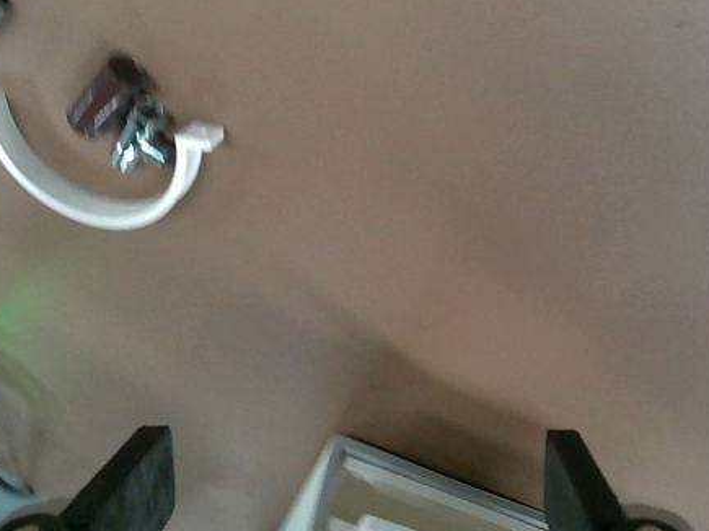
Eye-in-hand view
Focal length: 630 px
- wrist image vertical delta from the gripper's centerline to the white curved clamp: Up 10 cm
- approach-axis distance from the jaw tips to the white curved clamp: 28 cm
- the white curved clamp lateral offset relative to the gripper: Left 13 cm
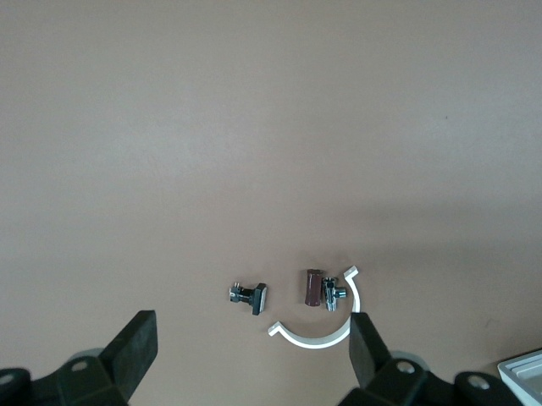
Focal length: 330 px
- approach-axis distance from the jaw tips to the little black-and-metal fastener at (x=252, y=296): 41 cm
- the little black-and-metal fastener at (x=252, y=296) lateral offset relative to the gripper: Left 3 cm
